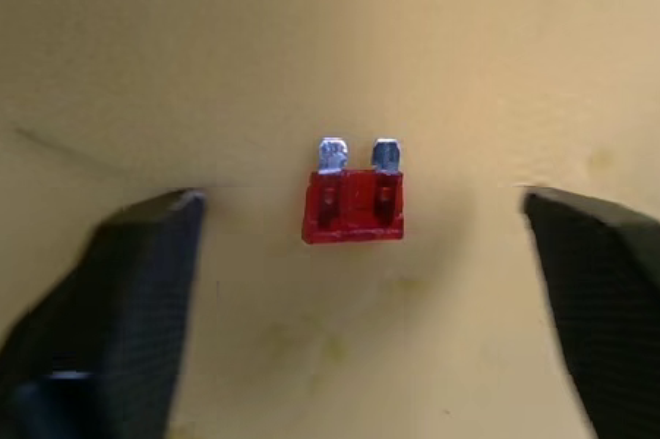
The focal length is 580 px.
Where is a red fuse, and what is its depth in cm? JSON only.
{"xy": [353, 205], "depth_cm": 10.5}
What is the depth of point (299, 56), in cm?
9.7
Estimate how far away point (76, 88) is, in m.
0.087
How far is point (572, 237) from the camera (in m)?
0.088
